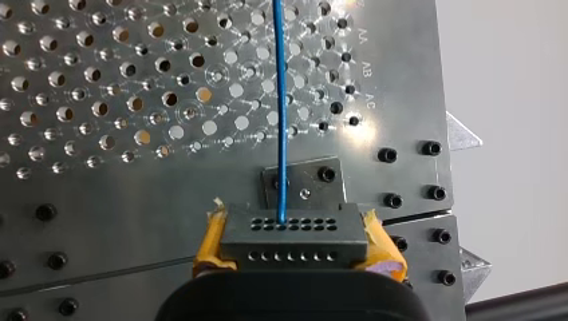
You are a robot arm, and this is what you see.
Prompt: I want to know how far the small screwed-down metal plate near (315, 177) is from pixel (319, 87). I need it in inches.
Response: 2.2 in

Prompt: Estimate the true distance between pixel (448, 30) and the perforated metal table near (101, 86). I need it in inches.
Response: 9.1 in

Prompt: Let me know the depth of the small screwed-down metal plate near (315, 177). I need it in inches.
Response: 9.9 in

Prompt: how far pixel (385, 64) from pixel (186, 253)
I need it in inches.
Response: 6.8 in

